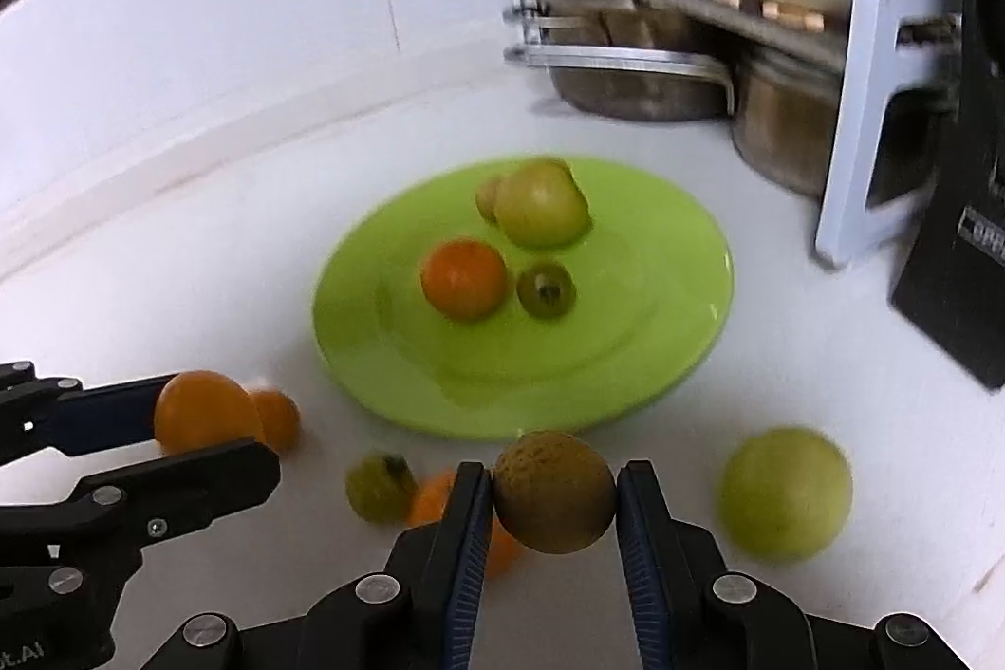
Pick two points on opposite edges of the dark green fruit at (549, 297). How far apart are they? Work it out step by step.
Real size ≈ 2.8 cm
Opposite edges: (533, 265), (559, 317)
Size in the image = sqrt((559 - 533)^2 + (317 - 265)^2) = 58 px
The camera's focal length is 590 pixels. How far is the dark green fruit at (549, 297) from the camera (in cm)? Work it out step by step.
Distance = focal length * real size / size in the image = 590 * 2.8 / 58 = 28.5 cm
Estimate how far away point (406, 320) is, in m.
0.294
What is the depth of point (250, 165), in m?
0.471
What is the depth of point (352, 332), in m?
0.279
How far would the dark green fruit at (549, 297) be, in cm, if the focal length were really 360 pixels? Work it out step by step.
Distance = focal length * real size / size in the image = 360 * 2.8 / 58 = 17.4 cm
